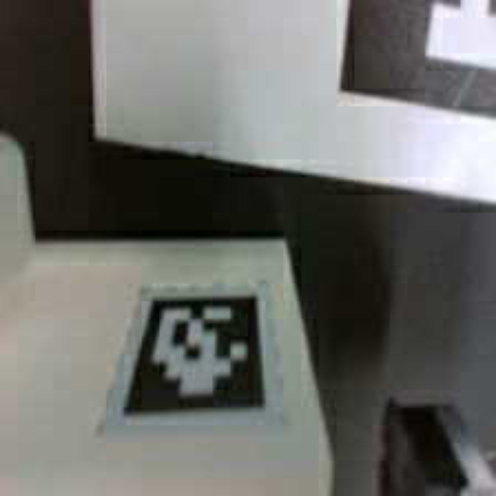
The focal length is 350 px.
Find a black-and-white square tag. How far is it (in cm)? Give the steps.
Position in the image: (195, 355)
Opposite edges: (123, 360), (274, 352)
Size in the image = sqrt((274 - 123)^2 + (360 - 352)^2) = 151 px
Actual size: about 2.4 cm
Depth = focal length * actual size / size in the image = 350 * 2.4 / 151 = 5.6 cm
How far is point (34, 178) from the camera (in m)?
0.080
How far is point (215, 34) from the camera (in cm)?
7.5
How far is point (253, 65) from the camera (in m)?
0.077
